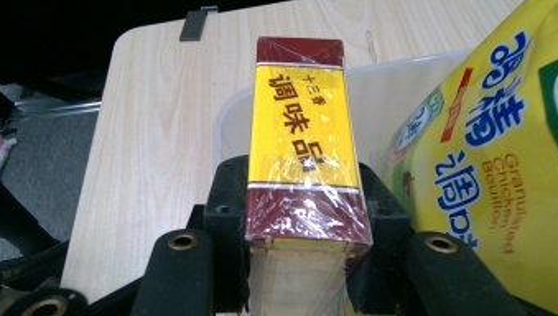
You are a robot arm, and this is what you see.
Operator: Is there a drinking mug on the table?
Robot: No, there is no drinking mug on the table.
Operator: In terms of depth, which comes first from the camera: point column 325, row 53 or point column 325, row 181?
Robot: point column 325, row 181
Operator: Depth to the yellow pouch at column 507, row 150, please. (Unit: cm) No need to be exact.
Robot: 11 centimetres
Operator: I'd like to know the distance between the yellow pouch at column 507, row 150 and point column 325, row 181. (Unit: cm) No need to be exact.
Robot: 6 centimetres
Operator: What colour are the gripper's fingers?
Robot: The gripper's fingers are black.
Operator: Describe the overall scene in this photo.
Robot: A black gripper holds a small boxed product with Chinese writing, wrapped in shiny clear plastic, above a light wood-look tabletop. Behind it is a translucent plastic container, and a bag labelled as granulated chicken bouillon stands on the right. A dark clip is fixed to the far edge of the table, and part of the floor shows on the left.
